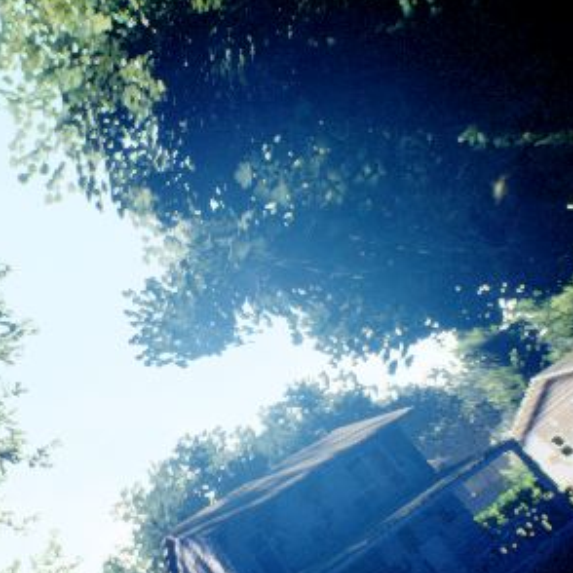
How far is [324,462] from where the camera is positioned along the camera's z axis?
1002 inches

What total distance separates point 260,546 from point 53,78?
1852cm

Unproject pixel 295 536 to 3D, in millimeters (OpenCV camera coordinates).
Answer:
(315, 10180, 24422)

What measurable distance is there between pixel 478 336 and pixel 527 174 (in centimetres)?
2687

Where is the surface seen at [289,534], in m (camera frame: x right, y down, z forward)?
(0.08, 10.11, 24.42)

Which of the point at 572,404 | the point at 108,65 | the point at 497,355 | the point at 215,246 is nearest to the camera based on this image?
the point at 108,65

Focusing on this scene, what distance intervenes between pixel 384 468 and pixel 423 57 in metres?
16.8

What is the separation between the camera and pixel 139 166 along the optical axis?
21.8 meters

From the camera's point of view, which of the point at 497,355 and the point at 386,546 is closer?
the point at 386,546

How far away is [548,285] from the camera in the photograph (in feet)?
111

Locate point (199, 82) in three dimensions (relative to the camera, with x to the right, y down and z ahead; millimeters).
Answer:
(-2937, -6476, 21007)

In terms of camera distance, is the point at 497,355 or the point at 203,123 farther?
the point at 497,355

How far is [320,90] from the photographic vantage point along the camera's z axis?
775 inches

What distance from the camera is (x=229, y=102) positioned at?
20.2 m

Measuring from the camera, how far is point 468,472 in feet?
73.9

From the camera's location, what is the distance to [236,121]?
808 inches

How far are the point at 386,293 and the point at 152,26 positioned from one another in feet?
33.1

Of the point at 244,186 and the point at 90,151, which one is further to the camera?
the point at 90,151

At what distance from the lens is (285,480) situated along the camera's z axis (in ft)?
84.4

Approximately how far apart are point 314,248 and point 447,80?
18.5 ft

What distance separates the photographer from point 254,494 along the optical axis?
86.1 ft

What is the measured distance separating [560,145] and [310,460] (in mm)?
15491

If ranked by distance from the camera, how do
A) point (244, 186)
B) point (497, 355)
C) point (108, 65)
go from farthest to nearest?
point (497, 355) → point (244, 186) → point (108, 65)
